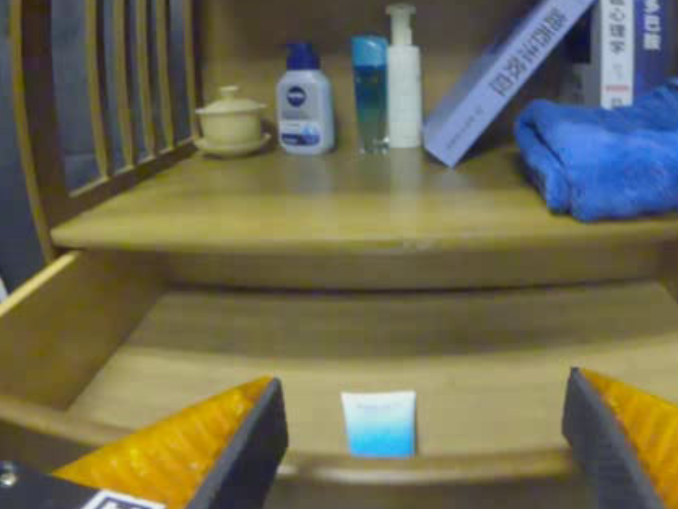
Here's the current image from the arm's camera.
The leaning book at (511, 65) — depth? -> 44.2 cm.
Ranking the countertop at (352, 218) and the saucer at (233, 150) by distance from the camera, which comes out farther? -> Farther: the saucer
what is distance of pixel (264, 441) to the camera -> Looks like 13.0 cm.
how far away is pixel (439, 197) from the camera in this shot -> 39.9 cm or so.
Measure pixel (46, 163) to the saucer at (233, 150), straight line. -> ~25.4 cm
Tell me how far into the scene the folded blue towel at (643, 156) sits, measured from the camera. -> I'd say 29.4 cm.
